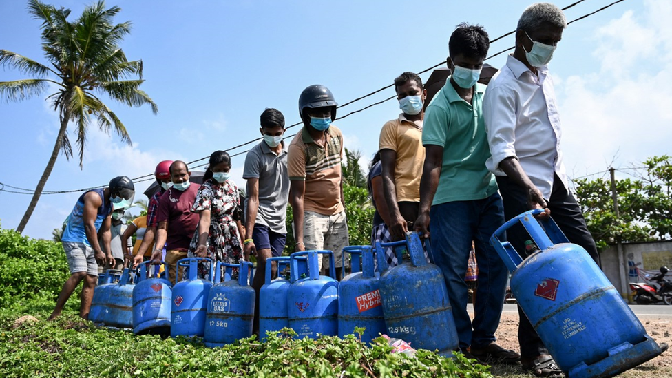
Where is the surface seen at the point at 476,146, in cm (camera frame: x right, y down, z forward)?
(98, -30, 377)

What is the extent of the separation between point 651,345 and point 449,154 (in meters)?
1.75

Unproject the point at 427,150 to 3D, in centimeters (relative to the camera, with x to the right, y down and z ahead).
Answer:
(62, -26, 370)

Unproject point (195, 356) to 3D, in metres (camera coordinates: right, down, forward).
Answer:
(-0.90, 1.07, 3.46)

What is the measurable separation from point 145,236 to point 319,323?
3986 mm

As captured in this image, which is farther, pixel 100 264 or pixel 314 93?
pixel 100 264

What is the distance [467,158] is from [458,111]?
0.35 m

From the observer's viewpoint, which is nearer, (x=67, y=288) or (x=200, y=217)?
(x=200, y=217)

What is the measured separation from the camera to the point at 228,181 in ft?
20.2

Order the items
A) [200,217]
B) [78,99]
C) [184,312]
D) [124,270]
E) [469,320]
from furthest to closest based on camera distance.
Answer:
1. [78,99]
2. [124,270]
3. [200,217]
4. [184,312]
5. [469,320]

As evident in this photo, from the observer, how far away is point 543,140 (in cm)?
339

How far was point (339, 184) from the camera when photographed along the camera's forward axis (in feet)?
16.7

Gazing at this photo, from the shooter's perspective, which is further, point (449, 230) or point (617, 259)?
point (617, 259)

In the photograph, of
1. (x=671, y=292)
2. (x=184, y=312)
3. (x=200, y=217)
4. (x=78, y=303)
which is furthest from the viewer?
(x=671, y=292)

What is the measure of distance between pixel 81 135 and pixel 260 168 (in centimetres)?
1853

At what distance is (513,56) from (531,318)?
1.73 m

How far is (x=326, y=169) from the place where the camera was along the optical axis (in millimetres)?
4953

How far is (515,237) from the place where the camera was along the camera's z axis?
328 centimetres

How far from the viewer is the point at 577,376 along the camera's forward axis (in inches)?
103

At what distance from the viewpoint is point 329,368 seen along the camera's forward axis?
242cm

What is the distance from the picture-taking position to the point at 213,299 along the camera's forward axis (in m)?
4.57

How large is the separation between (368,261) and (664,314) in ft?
23.3

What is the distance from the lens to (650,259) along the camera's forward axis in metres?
20.2
